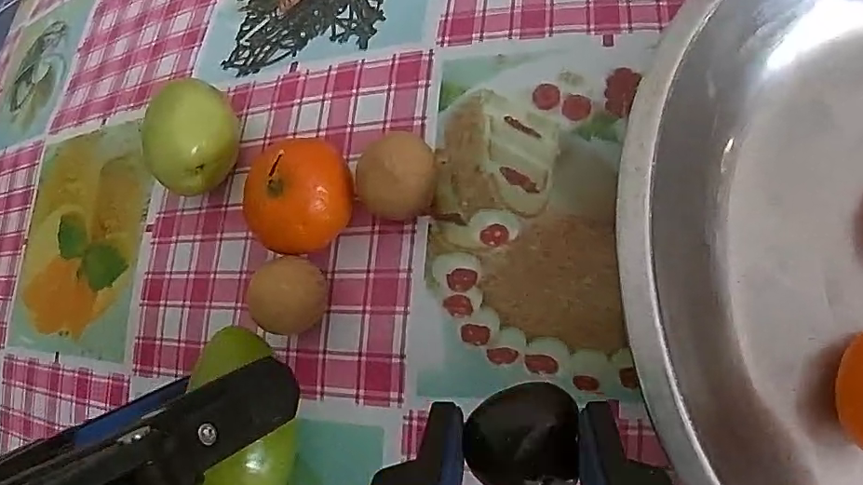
Which side of the frame should the arm head for if it wants to avoid the orange located at <296, 194>: left or right?
[A] right
[B] left
[A] right
Which way, right or left in the camera's view, would the dark plum move if kicked on the side turned away from the orange located at <296, 194>?
[A] left
[B] right
[A] left
Would a gripper entering from the left border of the photo reach the metal tray located at <666, 154> sooner than one entering from the right border?
[A] yes
[B] no
[B] no
